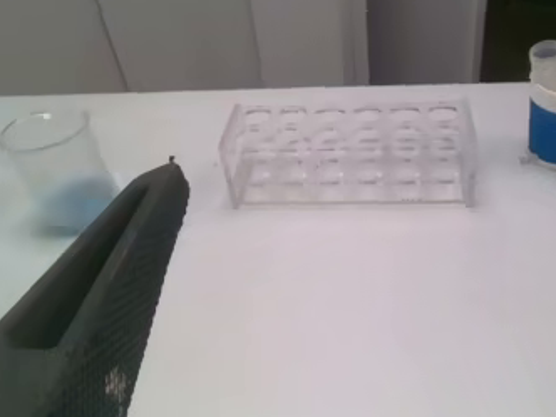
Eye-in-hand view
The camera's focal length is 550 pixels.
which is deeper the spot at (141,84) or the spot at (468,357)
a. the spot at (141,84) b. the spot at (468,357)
a. the spot at (141,84)

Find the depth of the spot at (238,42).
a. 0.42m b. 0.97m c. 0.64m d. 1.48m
d. 1.48m

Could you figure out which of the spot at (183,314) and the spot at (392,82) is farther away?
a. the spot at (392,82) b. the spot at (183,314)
a. the spot at (392,82)

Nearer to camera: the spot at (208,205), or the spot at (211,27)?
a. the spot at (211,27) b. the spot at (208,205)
b. the spot at (208,205)

